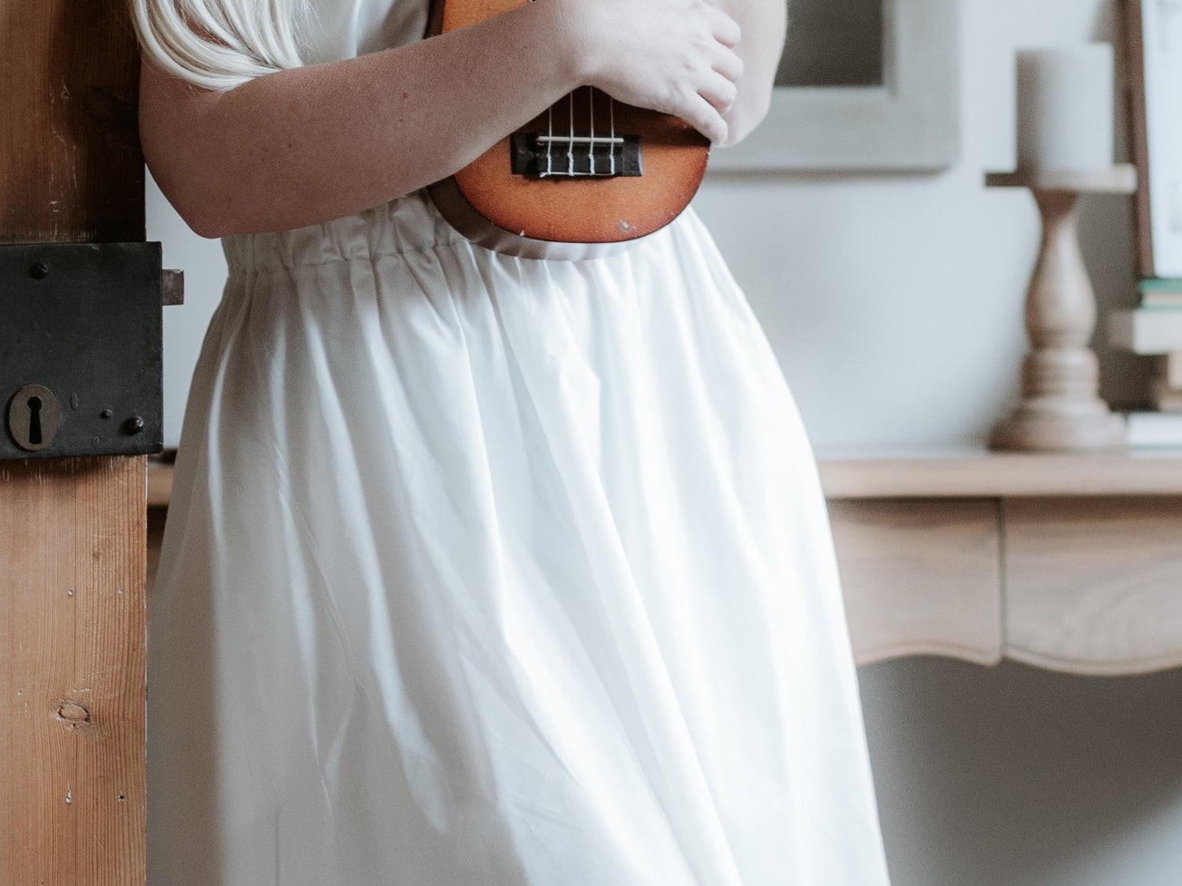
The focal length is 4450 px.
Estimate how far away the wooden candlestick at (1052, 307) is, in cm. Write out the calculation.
Edge pixels: (1061, 170), (1062, 452)
Physical size ~ 20.5 cm
Size in pixels = sqrt((1062 - 1061)**2 + (452 - 170)**2) = 282 px
Depth = focal length * physical size / size in pixels = 4450 * 20.5 / 282 = 323.5 cm
